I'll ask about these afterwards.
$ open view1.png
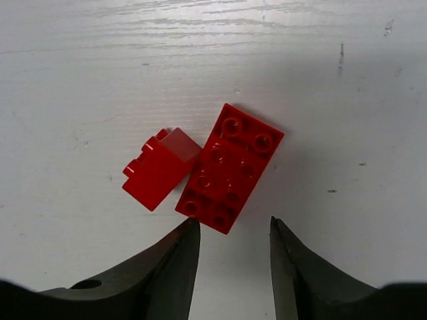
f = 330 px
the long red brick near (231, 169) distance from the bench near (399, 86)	3.7 inches
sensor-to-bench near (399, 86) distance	6.3 inches
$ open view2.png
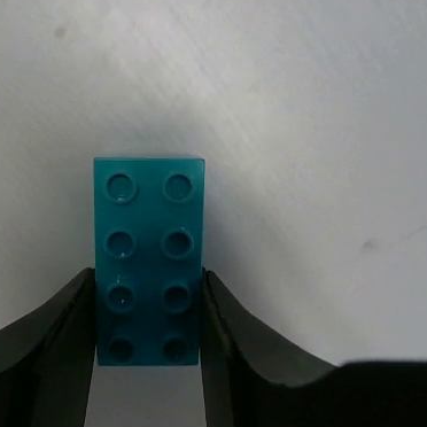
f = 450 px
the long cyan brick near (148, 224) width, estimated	1.2 inches
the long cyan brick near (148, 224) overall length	2.4 inches
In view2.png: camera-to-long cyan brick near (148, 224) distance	5.1 inches
